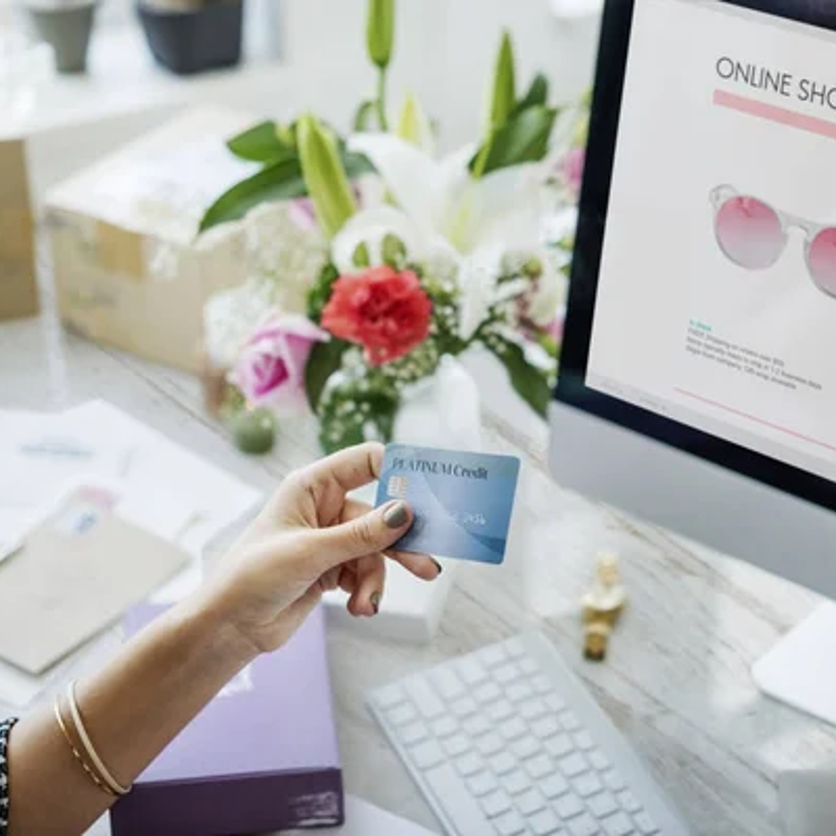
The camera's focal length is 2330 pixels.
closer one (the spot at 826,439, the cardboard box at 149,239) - the spot at 826,439
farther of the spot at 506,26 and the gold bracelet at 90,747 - the spot at 506,26
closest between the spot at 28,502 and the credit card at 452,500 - the credit card at 452,500
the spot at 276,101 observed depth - 2.3 meters
